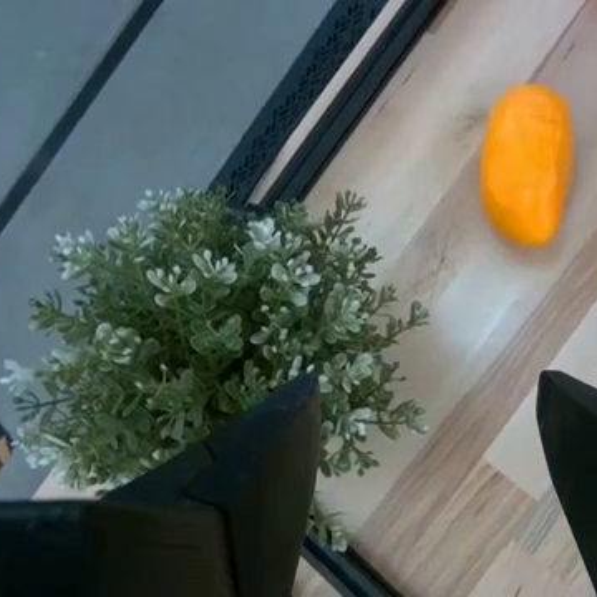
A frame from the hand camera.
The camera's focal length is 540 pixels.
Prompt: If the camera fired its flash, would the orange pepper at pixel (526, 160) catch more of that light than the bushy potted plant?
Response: no

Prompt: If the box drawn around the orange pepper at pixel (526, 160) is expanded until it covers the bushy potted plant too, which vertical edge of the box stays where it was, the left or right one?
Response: right

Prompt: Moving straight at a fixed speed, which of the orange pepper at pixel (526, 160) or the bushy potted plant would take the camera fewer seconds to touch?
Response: the bushy potted plant

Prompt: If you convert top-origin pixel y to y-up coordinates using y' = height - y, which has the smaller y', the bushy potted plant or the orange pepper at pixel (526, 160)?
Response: the bushy potted plant

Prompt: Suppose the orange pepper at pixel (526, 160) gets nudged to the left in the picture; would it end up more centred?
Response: yes

